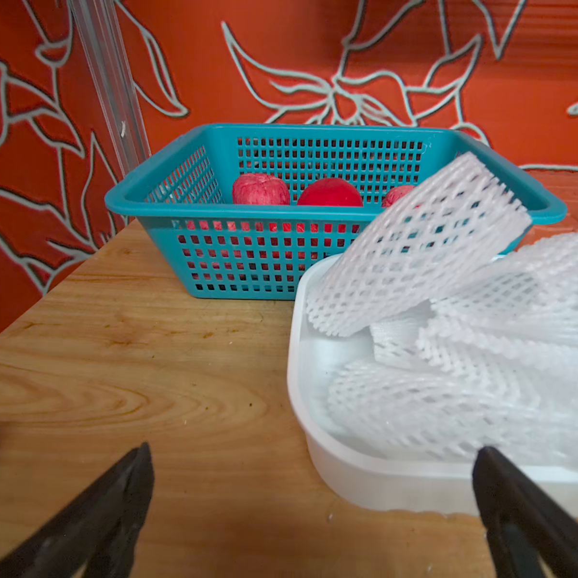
The lateral correction needed for the teal basket seen at column 247, row 260 is to the left.
Only counting the approach direction, the teal basket seen at column 247, row 260 is forward of the fingertip plane by 188 millimetres.
